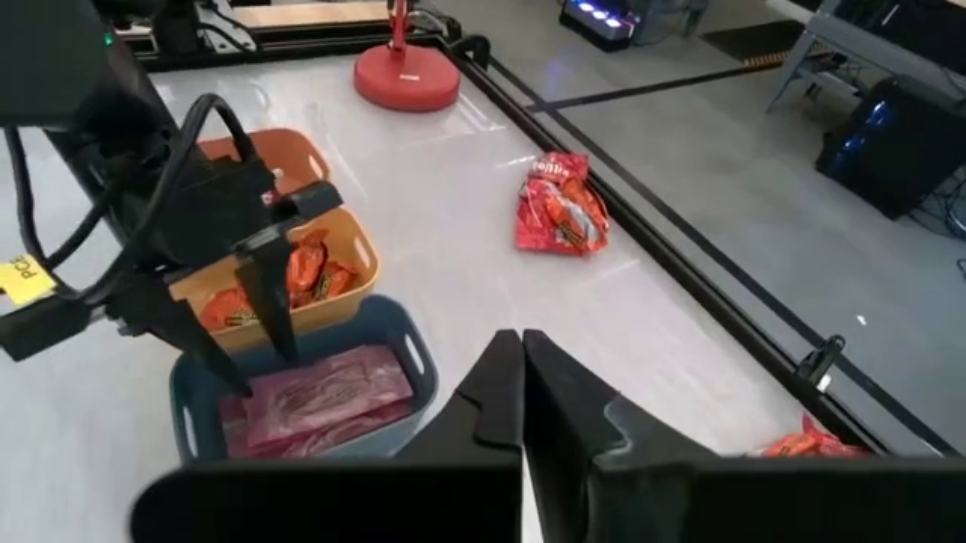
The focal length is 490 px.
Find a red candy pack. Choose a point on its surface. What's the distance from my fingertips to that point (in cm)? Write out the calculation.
Where the fingertips would meet: at (530, 355), depth ≈ 10.9 cm
Red candy pack: at (562, 211), depth ≈ 51.5 cm
Ahead = object depth − fingertip depth = 51.5 − 10.9 = 40.6 cm
Right of the fingertips ≈ 7.3 cm
Down from the fingertips ≈ -8.1 cm
Total distance = √(ahead² + right² + down²) = √(40.6² + 7.3² + (-8.1)²) = 42.0 cm
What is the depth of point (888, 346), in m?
1.719
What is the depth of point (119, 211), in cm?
25.1
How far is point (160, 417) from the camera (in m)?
0.341
